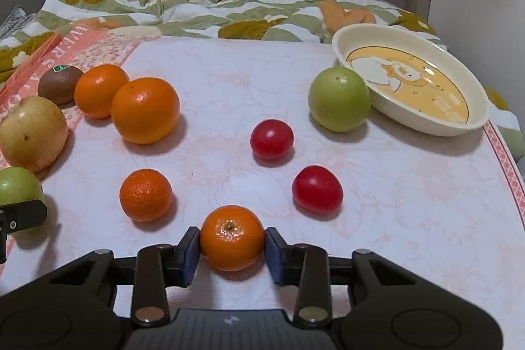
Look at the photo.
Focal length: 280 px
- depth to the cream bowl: 19.2 cm
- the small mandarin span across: 3.2 cm
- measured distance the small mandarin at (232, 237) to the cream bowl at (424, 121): 18.9 cm
